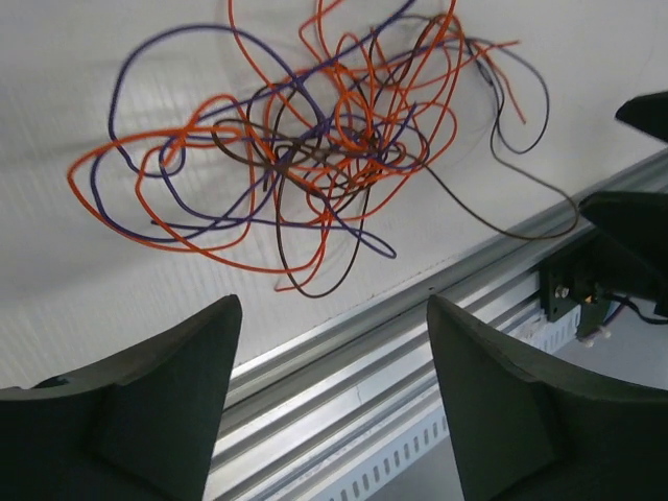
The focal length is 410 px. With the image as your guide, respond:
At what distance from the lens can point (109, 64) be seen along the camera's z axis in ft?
0.594

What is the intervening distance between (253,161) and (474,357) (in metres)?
0.166

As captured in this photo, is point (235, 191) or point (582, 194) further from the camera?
point (582, 194)

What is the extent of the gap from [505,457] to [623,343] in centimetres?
59.6

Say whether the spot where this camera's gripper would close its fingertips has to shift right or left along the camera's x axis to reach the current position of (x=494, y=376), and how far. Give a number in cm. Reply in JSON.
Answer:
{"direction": "right", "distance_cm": 3.9}

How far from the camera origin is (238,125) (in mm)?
215

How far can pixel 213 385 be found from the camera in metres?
0.120

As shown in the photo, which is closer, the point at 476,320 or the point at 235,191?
the point at 476,320

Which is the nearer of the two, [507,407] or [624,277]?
[507,407]

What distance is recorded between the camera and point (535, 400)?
0.068 m

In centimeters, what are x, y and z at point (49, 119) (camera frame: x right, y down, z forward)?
(-11.7, -6.2, 17.5)

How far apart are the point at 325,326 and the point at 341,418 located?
0.257 feet

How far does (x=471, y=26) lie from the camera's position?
276mm

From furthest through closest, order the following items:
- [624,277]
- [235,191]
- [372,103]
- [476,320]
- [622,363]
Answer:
1. [622,363]
2. [624,277]
3. [372,103]
4. [235,191]
5. [476,320]

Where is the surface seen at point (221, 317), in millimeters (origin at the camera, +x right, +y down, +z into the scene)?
(-32, 18, 129)

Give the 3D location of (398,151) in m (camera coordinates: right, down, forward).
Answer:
(0.051, -0.074, 0.272)

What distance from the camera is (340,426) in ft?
0.997

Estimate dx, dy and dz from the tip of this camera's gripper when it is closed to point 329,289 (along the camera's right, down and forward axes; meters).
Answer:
(0.006, 0.001, 0.120)

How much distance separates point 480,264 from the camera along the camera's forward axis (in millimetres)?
349

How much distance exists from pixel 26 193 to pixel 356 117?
0.176 meters

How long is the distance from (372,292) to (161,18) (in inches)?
7.97

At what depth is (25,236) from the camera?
18.0 cm

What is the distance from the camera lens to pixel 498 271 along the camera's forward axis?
362mm

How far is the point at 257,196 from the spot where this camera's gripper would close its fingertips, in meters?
0.102

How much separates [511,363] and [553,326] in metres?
0.399

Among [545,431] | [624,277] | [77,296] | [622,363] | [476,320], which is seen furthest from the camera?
[622,363]

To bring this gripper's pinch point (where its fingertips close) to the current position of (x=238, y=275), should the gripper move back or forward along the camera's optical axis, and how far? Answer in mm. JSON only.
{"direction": "forward", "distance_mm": 85}
